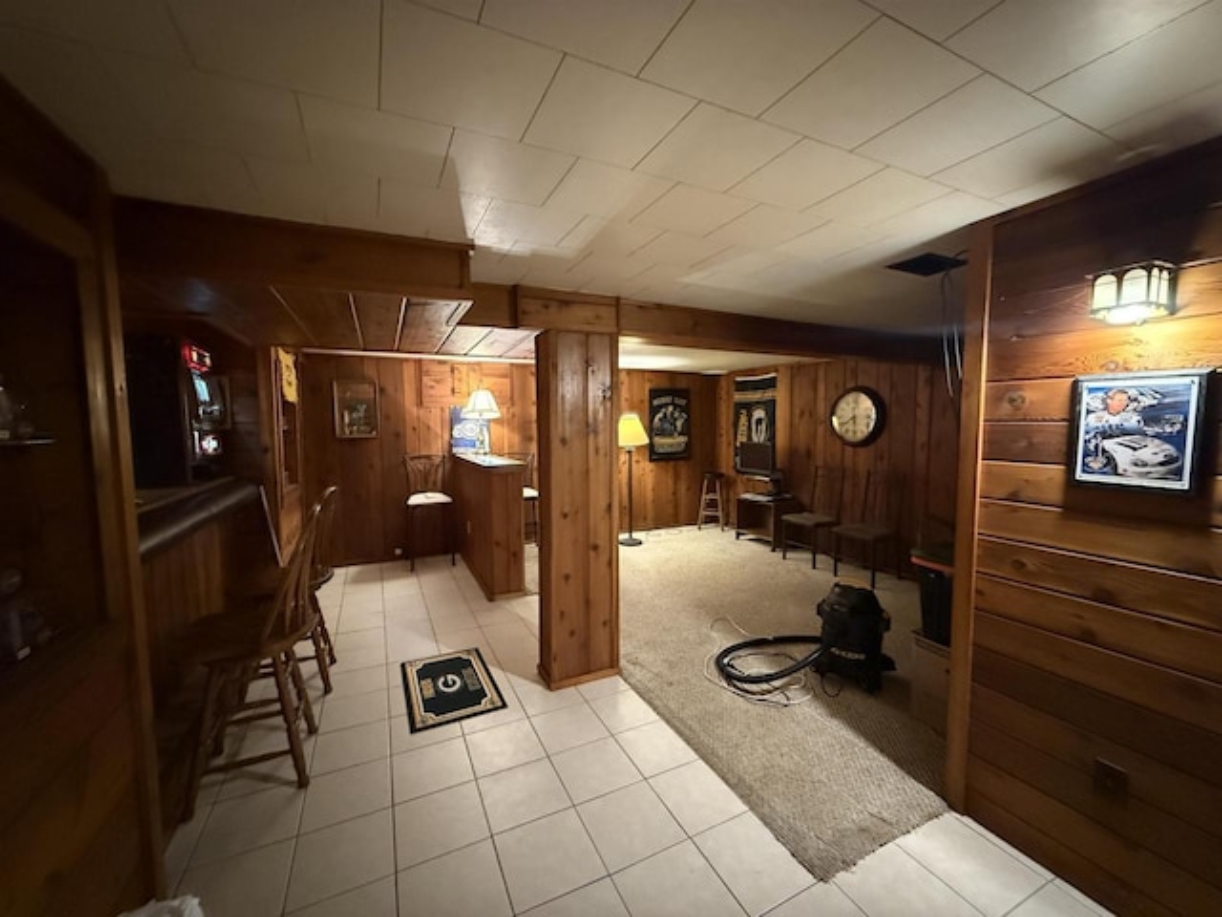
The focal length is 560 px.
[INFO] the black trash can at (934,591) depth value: 284 centimeters
